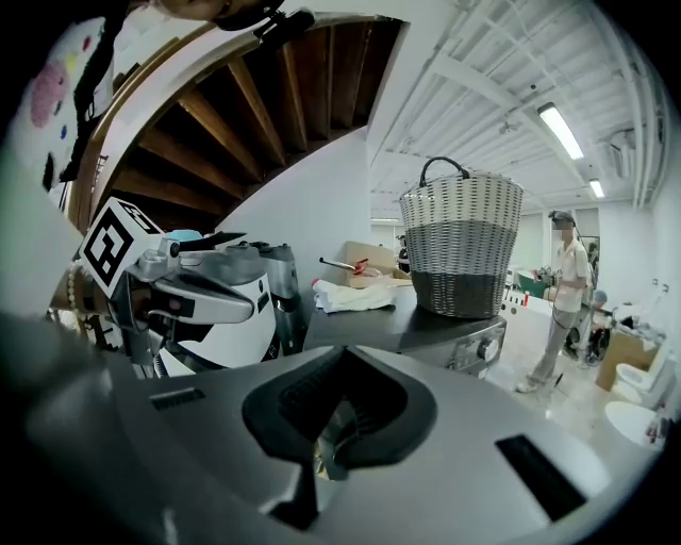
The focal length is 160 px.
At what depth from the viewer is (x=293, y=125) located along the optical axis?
1.02 m

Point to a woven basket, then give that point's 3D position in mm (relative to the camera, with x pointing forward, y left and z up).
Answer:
(462, 246), at (384, -327, 60)

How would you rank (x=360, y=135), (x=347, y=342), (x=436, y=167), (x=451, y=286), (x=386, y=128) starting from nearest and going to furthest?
(x=347, y=342) < (x=451, y=286) < (x=386, y=128) < (x=360, y=135) < (x=436, y=167)

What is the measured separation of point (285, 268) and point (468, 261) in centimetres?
113.8

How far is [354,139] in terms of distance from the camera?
1.55 meters

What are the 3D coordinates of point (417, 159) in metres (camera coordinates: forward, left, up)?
(2.292, -1.256, 1.867)

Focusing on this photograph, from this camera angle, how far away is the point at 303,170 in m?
1.53

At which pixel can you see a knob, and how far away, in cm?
[482, 348], 32.6 cm

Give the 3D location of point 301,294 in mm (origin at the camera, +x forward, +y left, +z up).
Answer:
(1753, 479, -296)

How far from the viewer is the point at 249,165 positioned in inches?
44.07

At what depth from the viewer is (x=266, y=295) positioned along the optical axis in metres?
0.67

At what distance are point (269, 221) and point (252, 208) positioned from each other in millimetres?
248

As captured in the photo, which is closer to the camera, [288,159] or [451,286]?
[451,286]

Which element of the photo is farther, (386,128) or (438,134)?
(438,134)

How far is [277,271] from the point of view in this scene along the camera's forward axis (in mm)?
1124

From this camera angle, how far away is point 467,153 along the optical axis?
185.9cm

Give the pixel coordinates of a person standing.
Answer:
[559, 298]

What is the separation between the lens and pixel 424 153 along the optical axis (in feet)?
7.06

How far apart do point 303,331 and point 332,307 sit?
116.8cm

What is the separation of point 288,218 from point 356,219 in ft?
2.43
